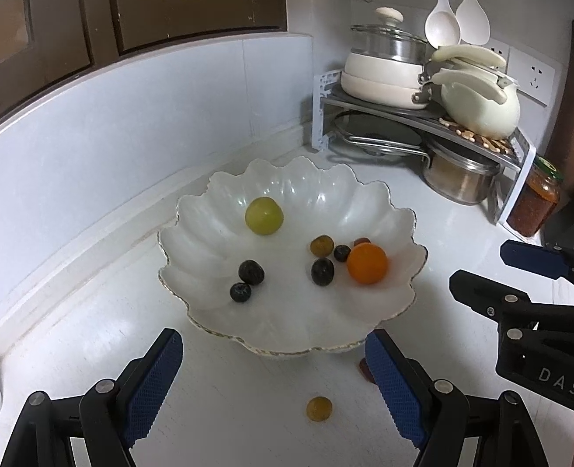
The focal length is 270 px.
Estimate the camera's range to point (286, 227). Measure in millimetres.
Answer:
Estimated at 356 millimetres.
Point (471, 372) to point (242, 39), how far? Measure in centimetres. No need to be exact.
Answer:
Roughly 55 centimetres in a straight line.
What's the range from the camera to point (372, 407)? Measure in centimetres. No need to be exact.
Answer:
About 20 centimetres.
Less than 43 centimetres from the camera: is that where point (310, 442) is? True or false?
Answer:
True.
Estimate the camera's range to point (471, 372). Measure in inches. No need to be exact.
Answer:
It's about 8 inches away.
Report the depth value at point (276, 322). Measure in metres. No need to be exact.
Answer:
It's 0.26 metres away.
